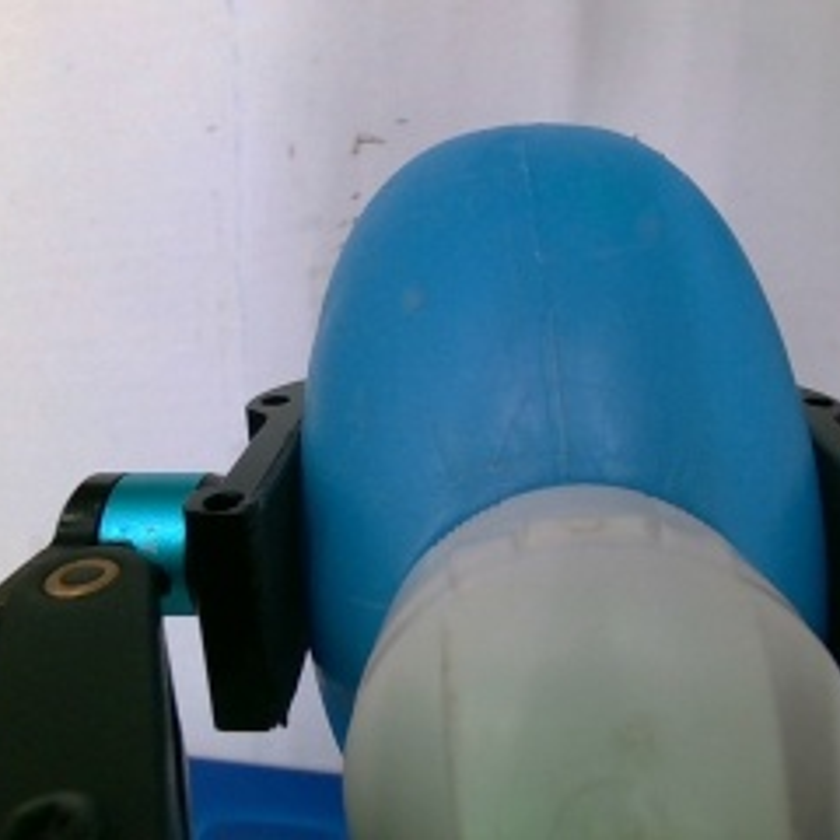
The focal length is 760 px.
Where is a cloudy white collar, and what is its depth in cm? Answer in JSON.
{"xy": [607, 684], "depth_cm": 5.5}
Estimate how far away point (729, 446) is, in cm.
8.5
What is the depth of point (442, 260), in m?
0.091
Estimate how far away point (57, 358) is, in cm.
36.4
